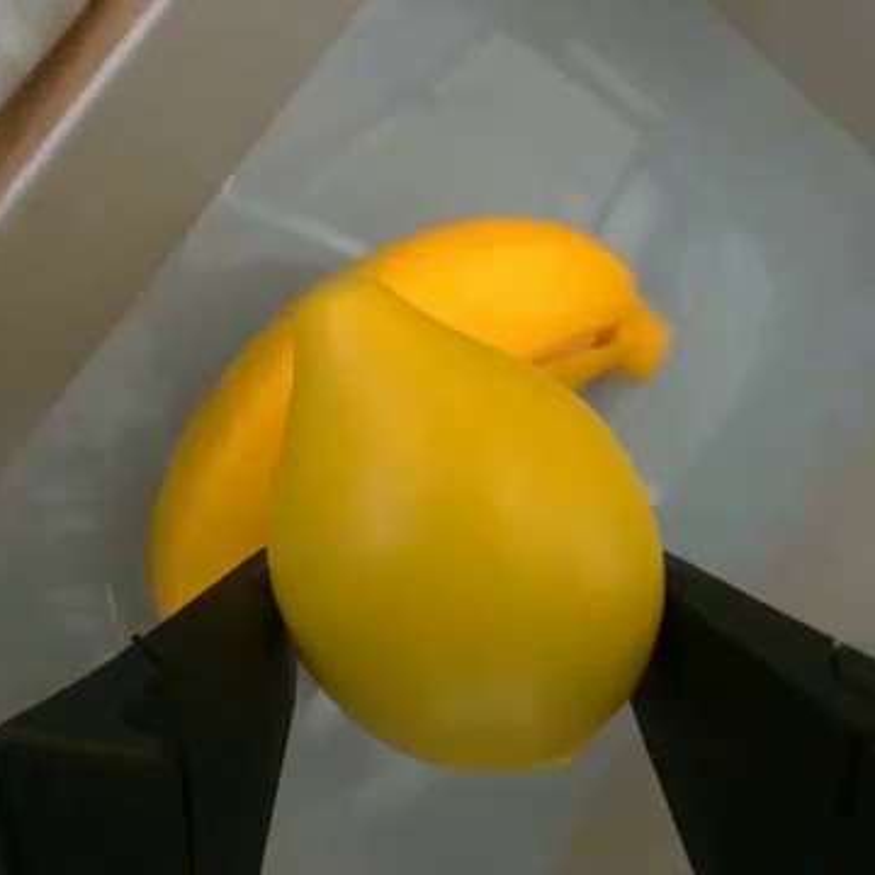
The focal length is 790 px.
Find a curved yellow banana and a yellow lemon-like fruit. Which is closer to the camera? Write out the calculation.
Curved yellow banana: pixel (514, 280), depth: about 11.1 cm
Yellow lemon-like fruit: pixel (465, 555), depth: about 7.3 cm
Comparison: 7.3 < 11.1
Closer to the camera: yellow lemon-like fruit
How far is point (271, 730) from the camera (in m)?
0.083
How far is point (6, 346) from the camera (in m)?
0.110
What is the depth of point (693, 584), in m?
0.088
